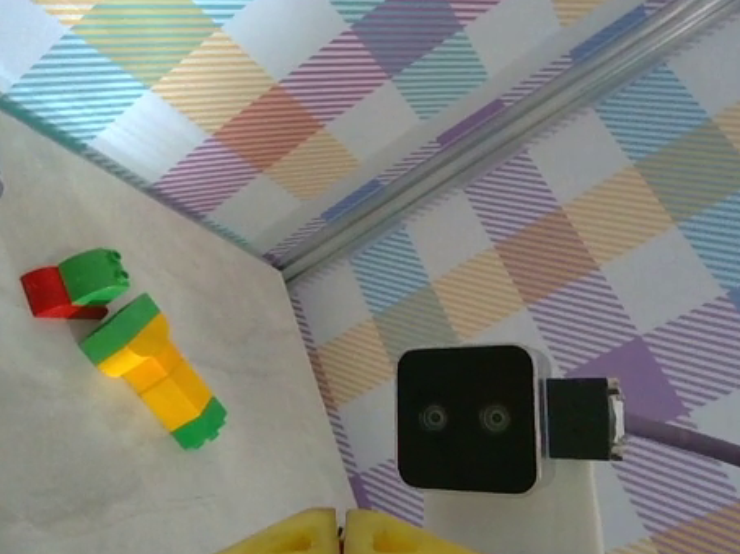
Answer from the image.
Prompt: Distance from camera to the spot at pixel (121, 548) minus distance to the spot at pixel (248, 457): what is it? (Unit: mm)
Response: -171

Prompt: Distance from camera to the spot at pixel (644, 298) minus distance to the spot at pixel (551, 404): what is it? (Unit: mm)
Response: 502

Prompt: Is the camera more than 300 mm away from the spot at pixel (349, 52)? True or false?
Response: True

